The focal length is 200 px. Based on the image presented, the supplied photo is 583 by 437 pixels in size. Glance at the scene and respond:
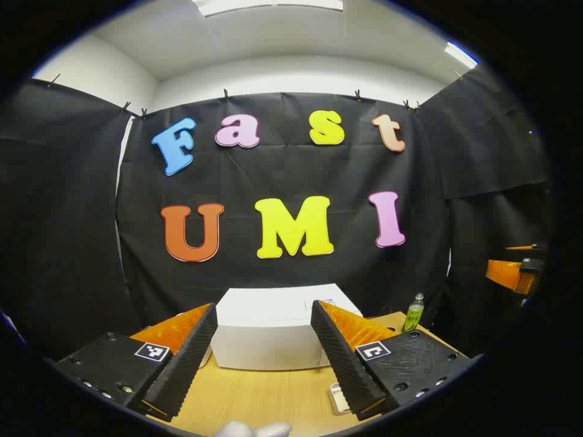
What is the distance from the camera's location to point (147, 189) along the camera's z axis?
2.502ft

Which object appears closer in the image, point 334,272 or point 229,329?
point 229,329

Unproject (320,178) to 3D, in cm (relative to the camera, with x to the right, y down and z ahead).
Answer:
(14.4, -22.3, 92.4)

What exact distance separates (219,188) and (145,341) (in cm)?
86.9

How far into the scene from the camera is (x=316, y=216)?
907 millimetres

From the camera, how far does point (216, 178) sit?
85.8 centimetres

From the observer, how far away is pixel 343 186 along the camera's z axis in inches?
36.31

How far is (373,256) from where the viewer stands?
2.866 ft

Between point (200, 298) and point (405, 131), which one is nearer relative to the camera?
point (200, 298)

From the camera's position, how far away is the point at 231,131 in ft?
2.921

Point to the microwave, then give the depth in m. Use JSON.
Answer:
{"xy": [269, 331], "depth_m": 0.405}

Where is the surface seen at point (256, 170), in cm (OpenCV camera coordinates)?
(-16.2, -26.2, 88.7)

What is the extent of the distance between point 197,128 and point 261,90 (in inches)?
19.35

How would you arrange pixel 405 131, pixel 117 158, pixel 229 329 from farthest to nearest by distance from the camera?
pixel 405 131, pixel 117 158, pixel 229 329

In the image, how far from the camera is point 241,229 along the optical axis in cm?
85.3

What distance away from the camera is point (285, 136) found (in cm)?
92.5

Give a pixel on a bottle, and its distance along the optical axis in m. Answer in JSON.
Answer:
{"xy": [414, 312], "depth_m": 0.524}

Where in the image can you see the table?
(258, 394)

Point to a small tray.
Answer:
[337,397]

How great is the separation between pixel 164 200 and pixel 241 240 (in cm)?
43.9

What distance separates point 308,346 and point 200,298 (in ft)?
1.914
